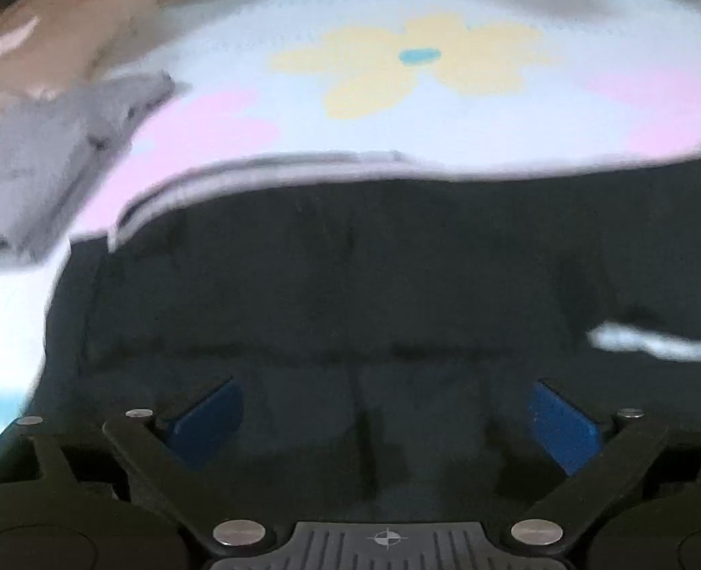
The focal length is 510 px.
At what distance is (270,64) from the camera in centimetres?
57.7

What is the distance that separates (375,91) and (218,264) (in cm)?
27.3

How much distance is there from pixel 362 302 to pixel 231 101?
0.347m

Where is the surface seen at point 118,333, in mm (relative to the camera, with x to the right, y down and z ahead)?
(-155, 33, 314)

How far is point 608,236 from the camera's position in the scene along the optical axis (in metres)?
0.297

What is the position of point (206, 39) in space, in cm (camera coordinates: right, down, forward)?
(-22.2, -36.2, 67.7)

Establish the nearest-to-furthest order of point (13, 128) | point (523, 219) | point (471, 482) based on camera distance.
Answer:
point (471, 482) → point (523, 219) → point (13, 128)

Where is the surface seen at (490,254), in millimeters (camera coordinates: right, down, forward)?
(85, -18, 302)

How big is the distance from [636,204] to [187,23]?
75.1cm

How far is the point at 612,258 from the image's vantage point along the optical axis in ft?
0.940

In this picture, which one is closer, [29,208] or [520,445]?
[520,445]

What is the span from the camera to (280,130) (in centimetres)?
47.5

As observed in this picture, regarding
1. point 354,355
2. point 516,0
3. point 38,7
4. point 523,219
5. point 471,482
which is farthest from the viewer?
point 38,7

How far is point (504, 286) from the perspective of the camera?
0.286 metres

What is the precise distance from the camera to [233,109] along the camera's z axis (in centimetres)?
51.8

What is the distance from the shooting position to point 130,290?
0.335 m

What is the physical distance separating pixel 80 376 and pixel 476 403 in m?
0.245

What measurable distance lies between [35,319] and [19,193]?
0.150 meters

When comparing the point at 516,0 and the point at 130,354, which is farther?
the point at 516,0

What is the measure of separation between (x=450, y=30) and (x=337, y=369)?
1.628 feet

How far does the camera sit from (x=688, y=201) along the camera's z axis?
30.2 centimetres

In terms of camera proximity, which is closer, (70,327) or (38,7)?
(70,327)

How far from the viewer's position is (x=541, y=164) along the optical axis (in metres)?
0.390
